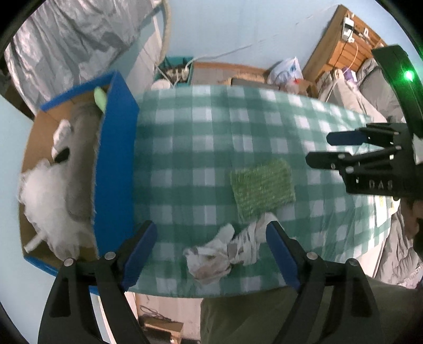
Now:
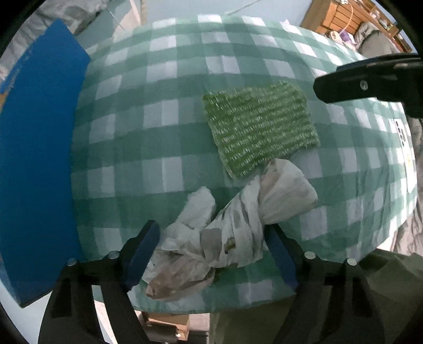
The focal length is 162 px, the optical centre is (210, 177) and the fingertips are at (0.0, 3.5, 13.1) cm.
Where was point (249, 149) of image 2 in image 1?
[253, 205]
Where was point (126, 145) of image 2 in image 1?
[181, 193]
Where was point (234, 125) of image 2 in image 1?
[247, 191]
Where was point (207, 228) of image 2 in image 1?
[230, 243]
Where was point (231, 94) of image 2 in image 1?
[247, 173]
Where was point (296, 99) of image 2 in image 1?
[285, 174]
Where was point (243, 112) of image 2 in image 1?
[252, 183]
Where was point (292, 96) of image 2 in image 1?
[282, 172]
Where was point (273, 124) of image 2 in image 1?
[268, 191]
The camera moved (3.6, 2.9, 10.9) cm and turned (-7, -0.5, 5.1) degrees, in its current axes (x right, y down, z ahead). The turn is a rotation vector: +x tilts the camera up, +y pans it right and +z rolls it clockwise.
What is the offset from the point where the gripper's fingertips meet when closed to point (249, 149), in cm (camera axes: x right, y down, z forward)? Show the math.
Same point in image 1: (253, 205)
Lens distortion: small
With the camera's turn undone = (253, 205) rotated by (7, 0.5, -5.1) degrees = (255, 181)
Parallax in y = 181 − 149 = 32 px
Pixels from centre = 181 − 177 = 4 px
Depth = (focal length × move down − pixels from centre × move ahead) / parallax = (162 × 2.9 − 4 × 10.9) / 32 = (469.8 − 43.6) / 32 = 426.2 / 32 = 13.3 cm
Right of the camera ≈ 3.4 cm
Down from the camera ≈ -2.4 cm
From the fingertips = (right, down, depth) − fingertips = (3.4, -2.4, 13.3) − (0.0, 3.5, 13.1) = (3.4, -5.9, 0.2) cm
Is that point where the fingertips would close? no
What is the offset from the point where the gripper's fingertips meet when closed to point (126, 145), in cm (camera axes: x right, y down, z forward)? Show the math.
Same point in image 1: (181, 193)
Lens distortion: too large to triangulate
Depth by eye ≈ 13.2 cm
Right of the camera ≈ -7.6 cm
Down from the camera ≈ -3.0 cm
From the fingertips = (right, down, depth) − fingertips = (-7.6, -3.0, 13.2) − (0.0, 3.5, 13.1) = (-7.6, -6.5, 0.1) cm
Is that point where the fingertips would close? no
